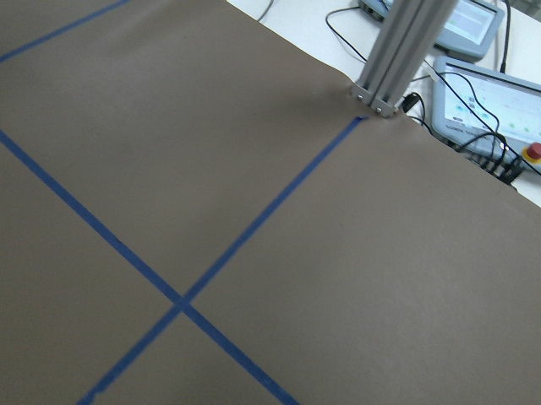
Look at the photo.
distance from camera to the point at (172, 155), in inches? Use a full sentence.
The z-distance from the camera to the point at (172, 155) is 18.5in.
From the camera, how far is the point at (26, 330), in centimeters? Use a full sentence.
The z-distance from the camera to the point at (26, 330) is 34.9cm.
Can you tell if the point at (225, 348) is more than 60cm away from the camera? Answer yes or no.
no
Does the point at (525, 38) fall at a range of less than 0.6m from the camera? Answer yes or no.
no
